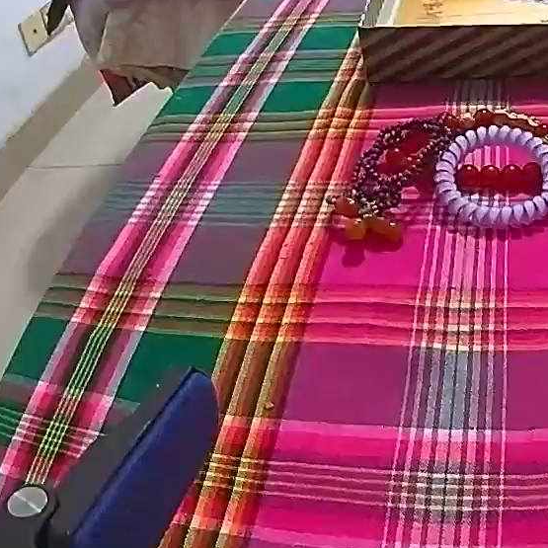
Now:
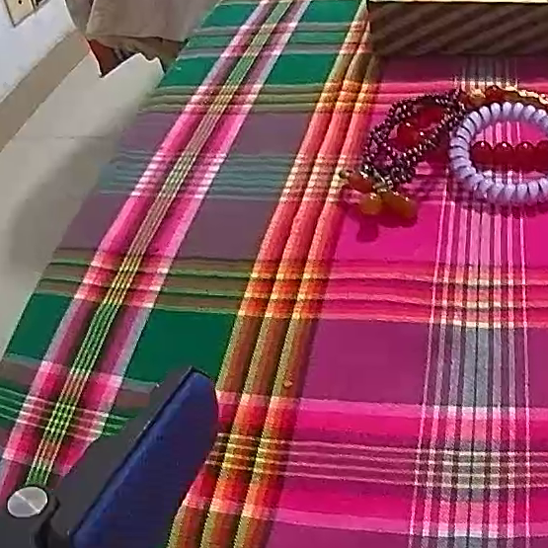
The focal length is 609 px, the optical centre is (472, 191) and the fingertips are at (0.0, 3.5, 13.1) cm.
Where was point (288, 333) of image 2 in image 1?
[272, 356]
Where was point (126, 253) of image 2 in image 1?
[122, 278]
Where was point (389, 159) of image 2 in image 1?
[376, 184]
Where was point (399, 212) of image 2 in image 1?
[384, 237]
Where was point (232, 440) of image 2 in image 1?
[214, 460]
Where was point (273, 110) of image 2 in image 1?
[267, 137]
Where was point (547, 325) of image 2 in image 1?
[527, 348]
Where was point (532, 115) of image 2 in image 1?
[518, 137]
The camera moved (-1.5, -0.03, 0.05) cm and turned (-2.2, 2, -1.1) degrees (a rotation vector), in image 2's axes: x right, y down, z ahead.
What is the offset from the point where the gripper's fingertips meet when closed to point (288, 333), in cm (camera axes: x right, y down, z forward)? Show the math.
In image 1: (272, 356)
Lens distortion: too large to triangulate
Depth by eye ≈ 20.0 cm
Right of the camera ≈ -6.4 cm
Down from the camera ≈ 4.9 cm
From the fingertips = (right, down, depth) − fingertips = (-6.4, 4.9, 20.0) − (0.0, 3.5, 13.1) = (-6.4, 1.4, 6.9) cm
Between the fingers? no
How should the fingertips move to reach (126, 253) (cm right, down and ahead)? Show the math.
In image 1: (122, 278)
Lens distortion: too large to triangulate
Depth by eye ≈ 22.6 cm
Right of the camera ≈ -14.6 cm
Down from the camera ≈ 2.6 cm
From the fingertips = (right, down, depth) − fingertips = (-14.6, 2.6, 22.6) − (0.0, 3.5, 13.1) = (-14.6, -0.9, 9.5) cm
Between the fingers? no
